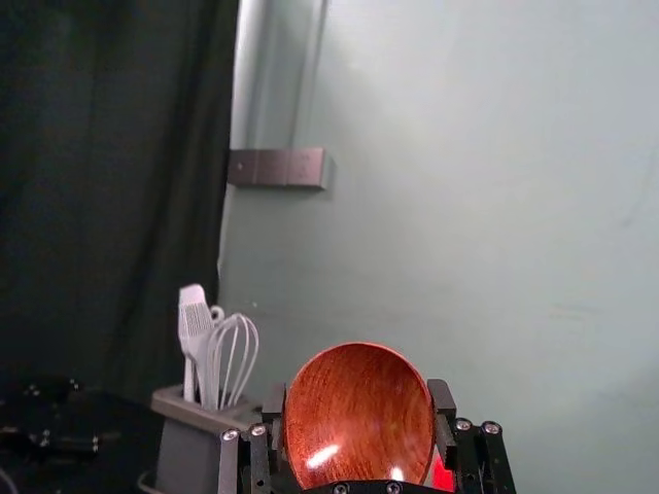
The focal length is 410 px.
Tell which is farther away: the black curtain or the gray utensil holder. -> the black curtain
